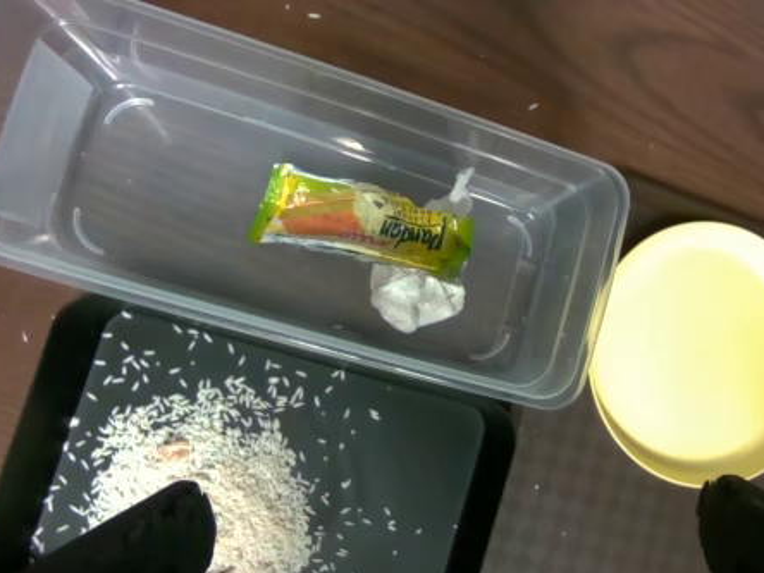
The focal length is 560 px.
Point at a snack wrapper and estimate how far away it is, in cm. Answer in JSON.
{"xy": [322, 214], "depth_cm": 34.0}
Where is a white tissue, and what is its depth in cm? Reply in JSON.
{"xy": [418, 300], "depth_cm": 34.3}
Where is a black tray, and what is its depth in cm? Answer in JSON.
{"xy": [425, 458], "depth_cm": 37.6}
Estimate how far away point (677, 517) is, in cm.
40.4
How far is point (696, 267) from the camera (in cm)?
41.3
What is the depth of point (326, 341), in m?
0.303
